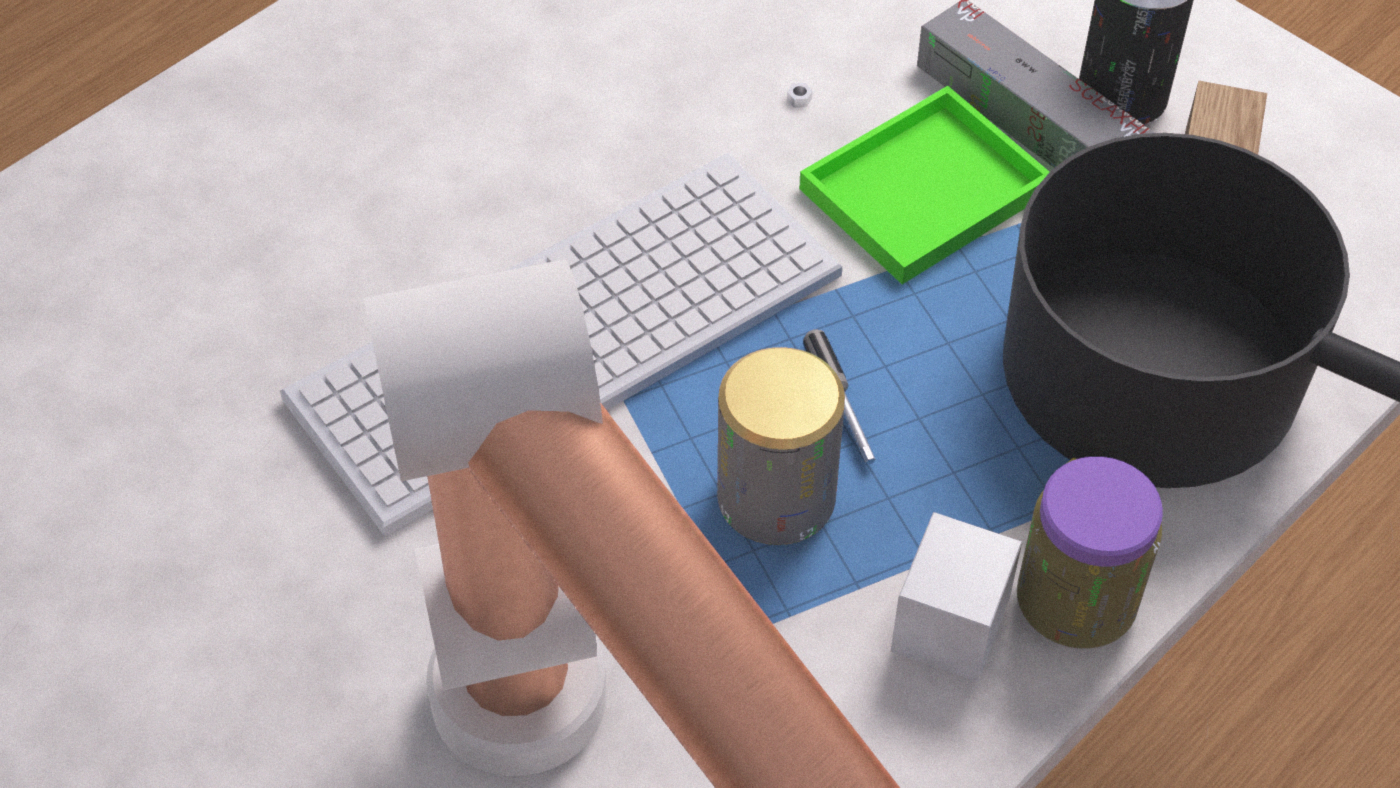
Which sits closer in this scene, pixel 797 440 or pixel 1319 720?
pixel 797 440

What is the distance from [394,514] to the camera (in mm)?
1278

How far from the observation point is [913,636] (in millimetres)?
1212

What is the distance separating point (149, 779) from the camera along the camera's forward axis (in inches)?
46.70

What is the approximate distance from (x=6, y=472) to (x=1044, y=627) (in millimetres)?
653

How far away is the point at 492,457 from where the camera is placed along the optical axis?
0.837 m

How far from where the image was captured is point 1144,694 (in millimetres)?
2018

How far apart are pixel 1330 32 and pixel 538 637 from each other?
1.803 m

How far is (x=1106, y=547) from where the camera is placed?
1.155 metres

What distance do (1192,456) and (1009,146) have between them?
292 millimetres

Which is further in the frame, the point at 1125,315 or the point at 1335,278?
the point at 1125,315

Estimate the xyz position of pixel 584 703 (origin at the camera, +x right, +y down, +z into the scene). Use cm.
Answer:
(-6.5, 17.5, 117.6)

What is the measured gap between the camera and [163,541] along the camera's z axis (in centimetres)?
128.3

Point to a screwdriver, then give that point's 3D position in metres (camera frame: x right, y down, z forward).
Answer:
(826, 352), at (0.082, -0.027, 1.351)

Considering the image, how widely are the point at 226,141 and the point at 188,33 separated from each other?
115.5cm

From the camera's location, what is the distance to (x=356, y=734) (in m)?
1.203

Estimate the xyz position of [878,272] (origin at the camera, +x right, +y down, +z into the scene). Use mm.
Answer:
(121, -82, 1413)

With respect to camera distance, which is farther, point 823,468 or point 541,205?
point 541,205
